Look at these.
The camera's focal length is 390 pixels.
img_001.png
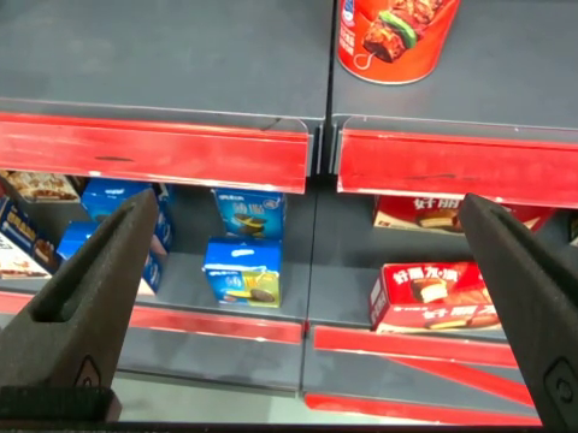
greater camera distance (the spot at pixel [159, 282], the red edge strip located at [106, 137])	spot at pixel [159, 282]
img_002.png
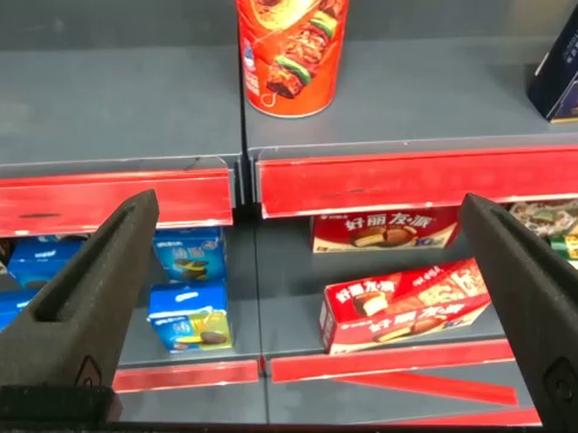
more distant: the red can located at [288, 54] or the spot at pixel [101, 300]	red can located at [288, 54]
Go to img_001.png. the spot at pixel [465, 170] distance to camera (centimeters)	26.4
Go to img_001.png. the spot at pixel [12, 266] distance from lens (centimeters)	60.0
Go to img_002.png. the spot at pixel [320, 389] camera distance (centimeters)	93.9
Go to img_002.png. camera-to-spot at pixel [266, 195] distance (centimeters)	28.5
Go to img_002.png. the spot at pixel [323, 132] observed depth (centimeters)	29.1
